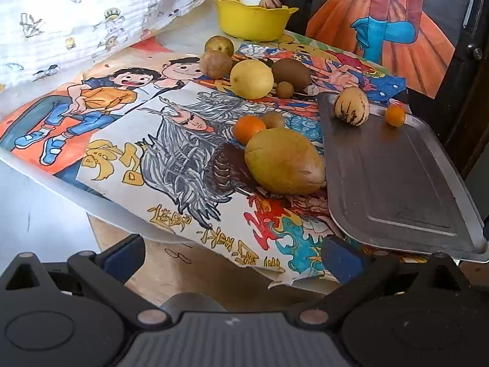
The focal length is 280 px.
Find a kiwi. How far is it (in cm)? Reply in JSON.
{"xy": [289, 70], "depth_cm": 39.5}
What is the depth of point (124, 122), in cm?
25.3
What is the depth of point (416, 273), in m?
0.075
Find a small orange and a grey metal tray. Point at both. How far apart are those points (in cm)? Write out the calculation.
Small orange: pixel (248, 125), depth ≈ 26.9 cm
Grey metal tray: pixel (397, 192), depth ≈ 25.7 cm
Gap in the image plane ≈ 17.4 cm
Depth gap = 26.9 - 25.7 = 1.2 cm
Total distance = sqrt(gap in the image plane^2 + depth gap^2) = sqrt(17.4^2 + 1.2^2) = 17.4 cm
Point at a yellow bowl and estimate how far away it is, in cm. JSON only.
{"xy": [252, 23], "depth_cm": 56.9}
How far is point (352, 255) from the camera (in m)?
0.102
